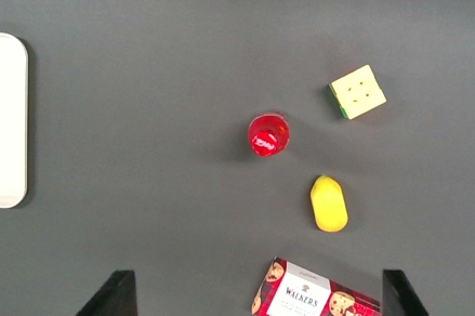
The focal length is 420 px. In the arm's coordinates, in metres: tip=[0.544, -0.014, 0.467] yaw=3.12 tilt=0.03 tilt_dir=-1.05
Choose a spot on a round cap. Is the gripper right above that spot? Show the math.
Round cap: at (267, 136)
Spot straight below the gripper: (278, 151)
Offset right in the image ≈ -0.011 m
Offset up in the image ≈ 0.019 m
Image right, in the arm's axes = (cos(yaw), sin(yaw)) = (cos(3.12), sin(3.12)) = (-1.000, 0.022)
Image up, in the arm's axes = (-sin(yaw), cos(yaw)) = (-0.022, -1.000)
Move = offset right × image right + offset up × image up = -0.011 × (-1.000, 0.022) + 0.019 × (-0.022, -1.000) = (0.011, -0.019) m
Goal = tip + move = (0.544, -0.014) + (0.011, -0.019) = (0.555, -0.033) m
Length of the move = √(0.011² + (-0.019)²) = 0.022 m
Lined up (within 0.02 m)? 0.022 ≥ 0.02, so no
